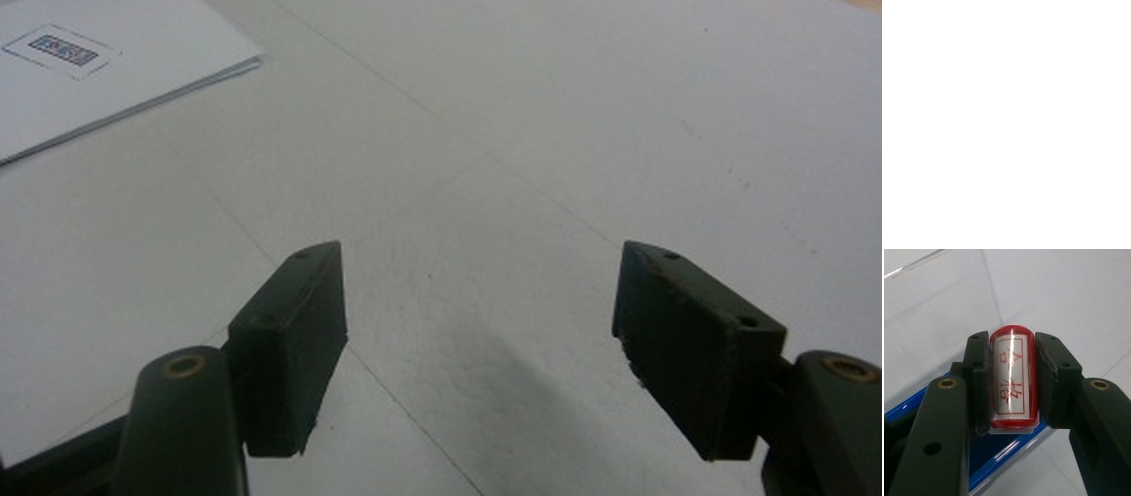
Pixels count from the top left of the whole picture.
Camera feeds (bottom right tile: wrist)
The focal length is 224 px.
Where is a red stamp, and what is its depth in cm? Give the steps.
Position in the image: (1012, 381)
Endpoints: (1014, 325), (1014, 432)
Apparent size = 432 − 325 = 107 px
Real size ≈ 5.0 cm
Distance = focal length × real size / apparent size = 224 × 5.0 / 107 = 10.5 cm
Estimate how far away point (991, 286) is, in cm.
24.8
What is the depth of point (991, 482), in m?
0.16
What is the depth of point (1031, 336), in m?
0.11
